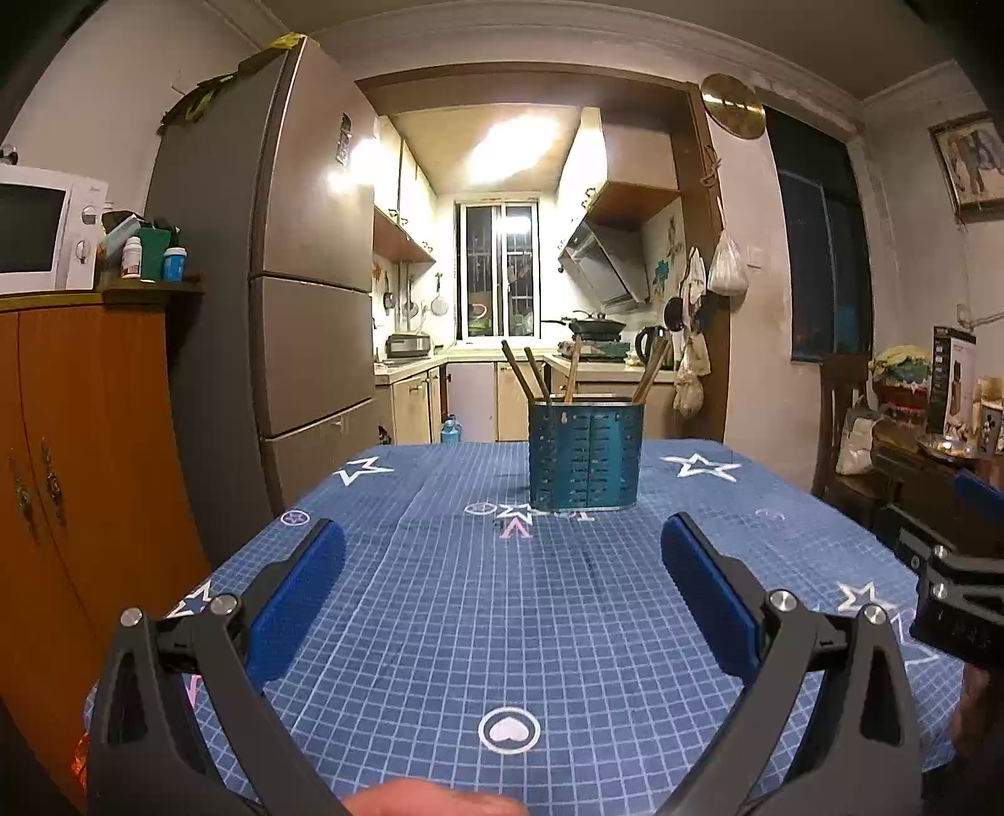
Q1. Give your best guess for how wide the teal perforated utensil holder is. [m] Format: JSON
A1. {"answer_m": 0.144}

Q2. How far into the scene is the teal perforated utensil holder, counting from the camera? [m] Format: JSON
A2. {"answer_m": 0.471}

Q3. Taking depth into account, what's the distance between the fridge at (302, 302) and the teal perforated utensil holder at (585, 454)? [m] Format: JSON
A3. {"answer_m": 0.739}

Q4. Find the distance between the fridge and the camera. [m] Format: JSON
A4. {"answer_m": 0.799}

